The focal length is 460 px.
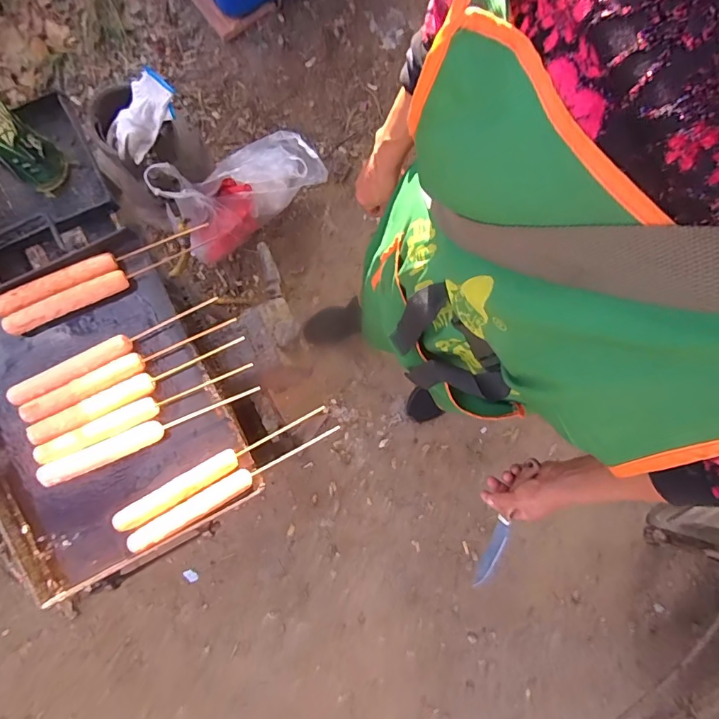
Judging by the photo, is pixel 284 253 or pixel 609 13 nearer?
pixel 609 13

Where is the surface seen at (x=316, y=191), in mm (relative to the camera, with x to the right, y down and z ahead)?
(-125, -489, 1339)

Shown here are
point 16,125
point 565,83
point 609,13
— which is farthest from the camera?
point 16,125

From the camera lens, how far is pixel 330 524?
131.2 centimetres

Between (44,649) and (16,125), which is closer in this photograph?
(16,125)

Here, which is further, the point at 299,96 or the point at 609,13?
the point at 299,96

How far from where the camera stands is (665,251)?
19.4cm

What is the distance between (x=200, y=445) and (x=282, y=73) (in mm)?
1201

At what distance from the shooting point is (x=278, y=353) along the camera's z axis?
674 millimetres

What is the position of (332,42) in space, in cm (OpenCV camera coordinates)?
(-7.8, -93.0, 134.7)

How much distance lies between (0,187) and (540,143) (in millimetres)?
737

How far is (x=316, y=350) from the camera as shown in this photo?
134.9 centimetres

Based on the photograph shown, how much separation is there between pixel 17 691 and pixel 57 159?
136.3 centimetres

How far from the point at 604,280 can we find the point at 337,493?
119.0 cm

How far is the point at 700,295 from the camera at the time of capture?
0.626ft

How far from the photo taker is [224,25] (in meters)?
1.316

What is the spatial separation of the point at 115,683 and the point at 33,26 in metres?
1.806

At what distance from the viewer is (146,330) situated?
0.614 m

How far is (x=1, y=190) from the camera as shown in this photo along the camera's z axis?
25.38 inches

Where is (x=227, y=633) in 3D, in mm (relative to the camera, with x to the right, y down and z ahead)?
(-357, 744, 1259)

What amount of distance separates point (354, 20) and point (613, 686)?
6.533 ft

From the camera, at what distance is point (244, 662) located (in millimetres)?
1247

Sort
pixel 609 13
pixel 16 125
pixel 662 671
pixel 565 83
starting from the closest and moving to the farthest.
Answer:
pixel 609 13
pixel 565 83
pixel 16 125
pixel 662 671
